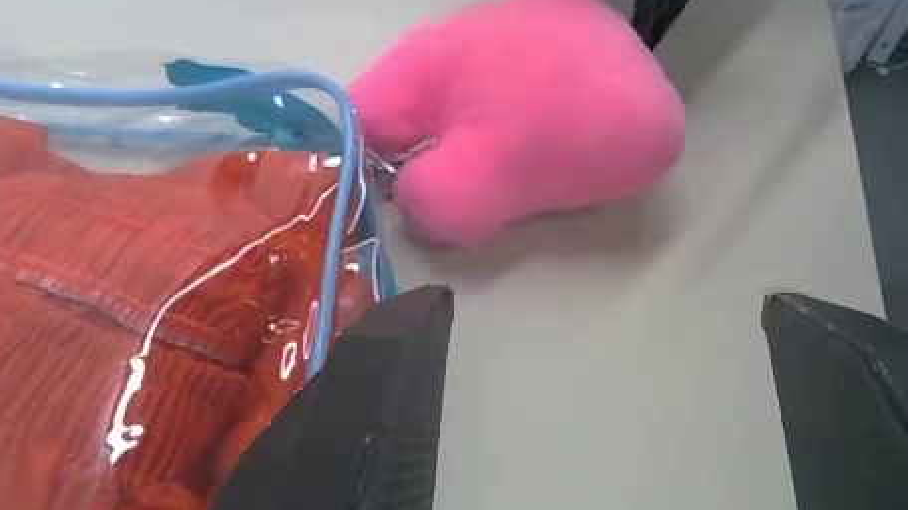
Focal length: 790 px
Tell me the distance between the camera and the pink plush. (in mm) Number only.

233

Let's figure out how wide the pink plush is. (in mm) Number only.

91

